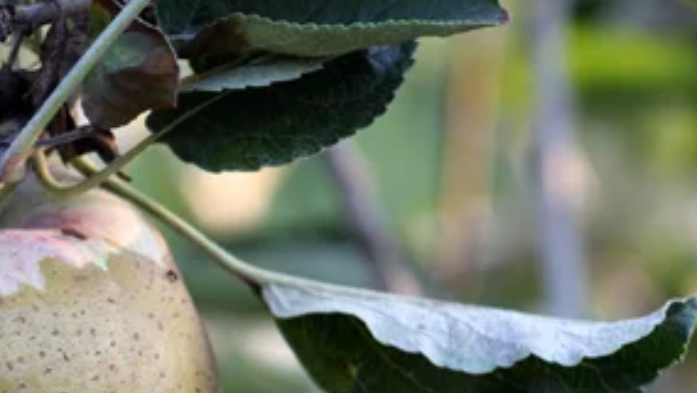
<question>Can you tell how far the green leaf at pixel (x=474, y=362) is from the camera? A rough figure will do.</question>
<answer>roughly 14in</answer>
